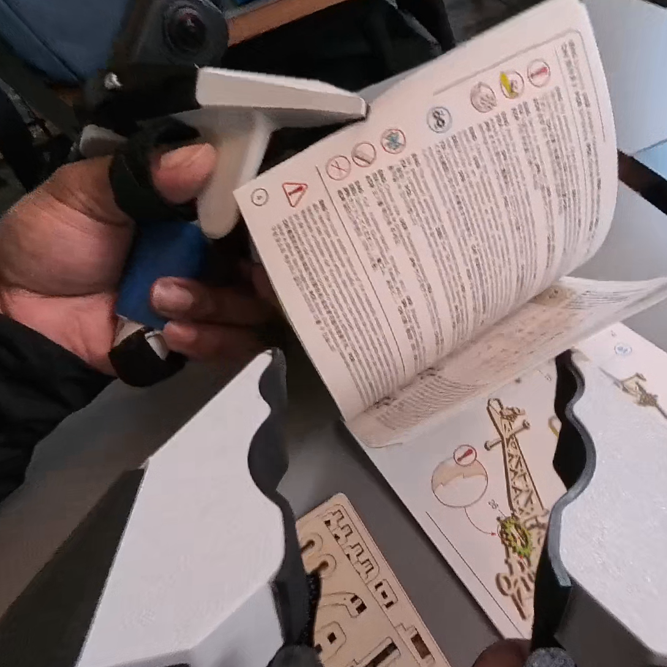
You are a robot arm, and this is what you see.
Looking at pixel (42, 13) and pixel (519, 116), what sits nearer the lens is pixel (519, 116).
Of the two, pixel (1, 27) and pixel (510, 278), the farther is pixel (1, 27).
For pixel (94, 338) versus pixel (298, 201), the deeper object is pixel (94, 338).
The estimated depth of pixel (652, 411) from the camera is 19 cm.
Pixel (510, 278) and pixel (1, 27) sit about 90 cm from each other.
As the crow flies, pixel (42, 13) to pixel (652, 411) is 97 cm.
